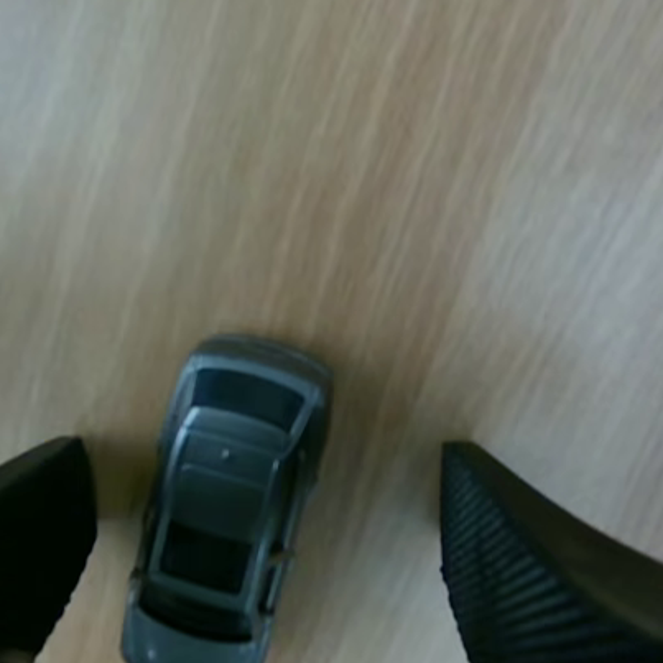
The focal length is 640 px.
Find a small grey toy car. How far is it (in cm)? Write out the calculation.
Pixel: (227, 528)
Opposite edges: (149, 494), (293, 530)
Apparent size = √((293 - 149)² + (530 - 494)²) = 148 px
Physical size ≈ 2.4 cm
Distance from the camera = focal length × physical size / apparent size = 640 × 2.4 / 148 = 10.4 cm
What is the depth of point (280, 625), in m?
0.13
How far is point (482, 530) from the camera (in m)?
0.09
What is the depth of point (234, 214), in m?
0.11
